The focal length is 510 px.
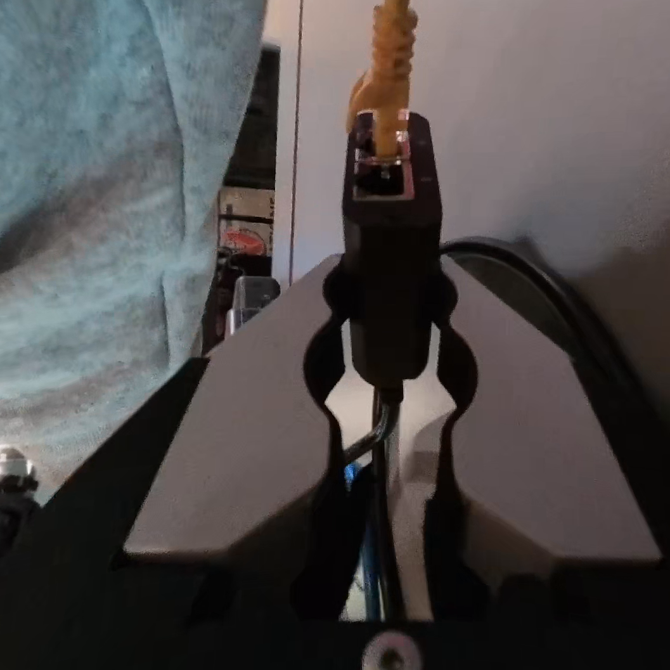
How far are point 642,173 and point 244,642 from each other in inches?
3.83

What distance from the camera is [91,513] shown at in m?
0.072

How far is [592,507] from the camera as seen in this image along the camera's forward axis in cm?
6.6

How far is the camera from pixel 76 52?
0.301 feet

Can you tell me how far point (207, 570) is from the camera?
65 mm

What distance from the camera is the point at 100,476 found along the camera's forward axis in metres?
0.077

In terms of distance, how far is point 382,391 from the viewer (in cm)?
14.9

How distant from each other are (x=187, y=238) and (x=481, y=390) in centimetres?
9.5

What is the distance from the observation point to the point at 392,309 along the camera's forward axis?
0.117 m

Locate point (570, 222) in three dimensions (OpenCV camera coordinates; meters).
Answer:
(0.054, -0.026, 0.109)

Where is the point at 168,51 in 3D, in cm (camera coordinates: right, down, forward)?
(-3.0, -5.4, 9.8)

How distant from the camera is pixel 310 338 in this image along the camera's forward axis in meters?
0.099

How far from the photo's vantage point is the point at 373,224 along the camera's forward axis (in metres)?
0.101

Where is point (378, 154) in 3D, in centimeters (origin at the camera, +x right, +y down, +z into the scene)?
(1.1, -4.2, 11.5)
